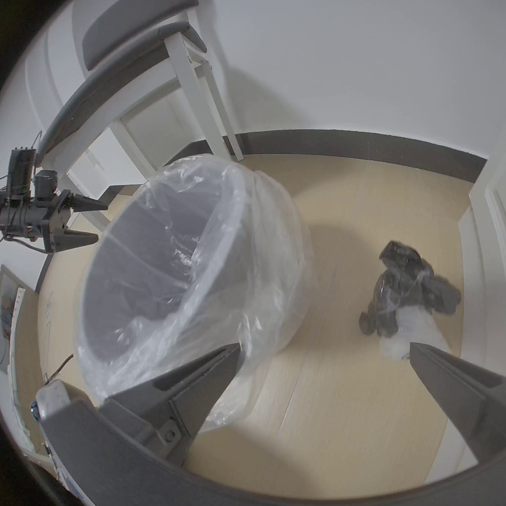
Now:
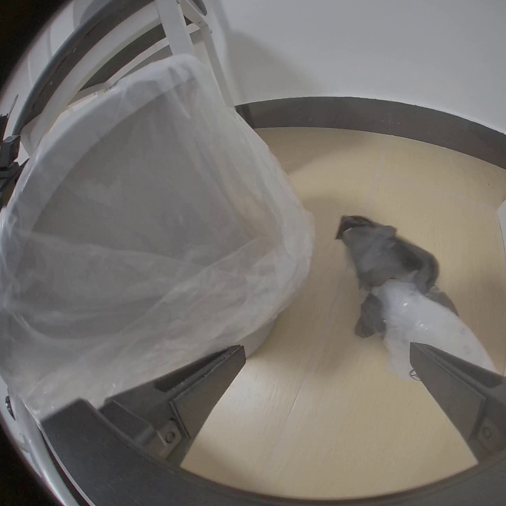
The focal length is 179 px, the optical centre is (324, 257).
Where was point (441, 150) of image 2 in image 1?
[413, 171]
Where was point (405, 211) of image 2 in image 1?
[378, 230]
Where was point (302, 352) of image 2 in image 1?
[304, 337]
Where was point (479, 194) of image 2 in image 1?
[443, 209]
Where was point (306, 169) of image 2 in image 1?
[300, 196]
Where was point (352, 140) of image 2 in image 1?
[337, 168]
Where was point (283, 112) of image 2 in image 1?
[277, 141]
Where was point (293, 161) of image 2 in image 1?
[289, 189]
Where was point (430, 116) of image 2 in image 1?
[402, 143]
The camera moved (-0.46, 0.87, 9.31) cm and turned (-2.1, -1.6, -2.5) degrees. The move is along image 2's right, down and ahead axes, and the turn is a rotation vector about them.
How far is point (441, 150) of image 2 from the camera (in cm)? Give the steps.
Same point in image 1: (413, 171)
Lens distortion: too large to triangulate
Depth ≈ 36.4 cm
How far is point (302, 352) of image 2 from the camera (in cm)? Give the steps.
Same point in image 1: (304, 337)
Lens distortion: too large to triangulate
Depth ≈ 20.1 cm
